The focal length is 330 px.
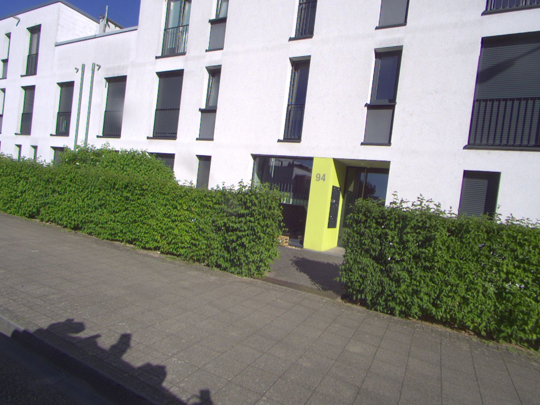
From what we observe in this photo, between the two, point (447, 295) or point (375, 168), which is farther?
point (375, 168)

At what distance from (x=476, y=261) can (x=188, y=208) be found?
4849mm

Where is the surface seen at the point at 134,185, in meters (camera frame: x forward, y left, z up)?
(7.07, 2.86, 0.35)

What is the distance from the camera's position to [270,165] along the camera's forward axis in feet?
37.8

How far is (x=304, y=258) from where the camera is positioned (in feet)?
25.8

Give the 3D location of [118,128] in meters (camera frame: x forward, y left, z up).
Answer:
(13.51, 6.09, 2.85)

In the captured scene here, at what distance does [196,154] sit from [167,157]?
5.10 feet

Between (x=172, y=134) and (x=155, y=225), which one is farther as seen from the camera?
(x=172, y=134)

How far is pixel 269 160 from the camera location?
11.4 metres

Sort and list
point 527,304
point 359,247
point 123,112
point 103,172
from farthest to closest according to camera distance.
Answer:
1. point 123,112
2. point 103,172
3. point 359,247
4. point 527,304

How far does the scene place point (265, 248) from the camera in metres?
5.78

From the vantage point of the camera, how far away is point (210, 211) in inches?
242

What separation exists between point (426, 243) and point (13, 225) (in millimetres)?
9303

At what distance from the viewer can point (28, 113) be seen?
1702 cm

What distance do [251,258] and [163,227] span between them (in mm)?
2180

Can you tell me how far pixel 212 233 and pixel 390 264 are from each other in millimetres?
3134

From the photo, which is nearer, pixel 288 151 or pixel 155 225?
pixel 155 225

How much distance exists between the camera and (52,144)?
15.4 metres

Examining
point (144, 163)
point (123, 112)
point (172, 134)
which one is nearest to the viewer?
point (144, 163)

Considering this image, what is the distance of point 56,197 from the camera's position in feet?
28.4

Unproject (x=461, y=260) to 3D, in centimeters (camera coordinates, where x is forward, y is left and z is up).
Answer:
(422, -245, -71)

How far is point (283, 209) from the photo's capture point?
20.8ft

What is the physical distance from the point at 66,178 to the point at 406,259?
7.80 metres
